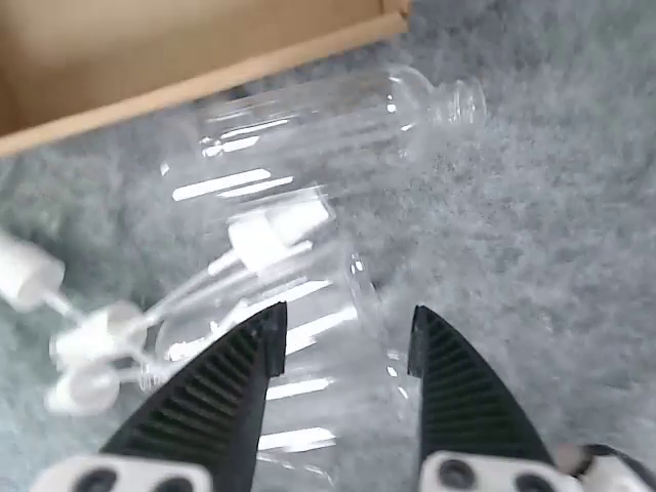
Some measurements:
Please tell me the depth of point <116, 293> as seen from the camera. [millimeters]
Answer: The estimated depth of point <116, 293> from the camera is 224 mm.
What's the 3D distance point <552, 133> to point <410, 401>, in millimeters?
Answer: The segment joining point <552, 133> and point <410, 401> has a length of 142 mm.
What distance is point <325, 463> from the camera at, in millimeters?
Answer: In this image, the depth of point <325, 463> is roughly 252 mm.
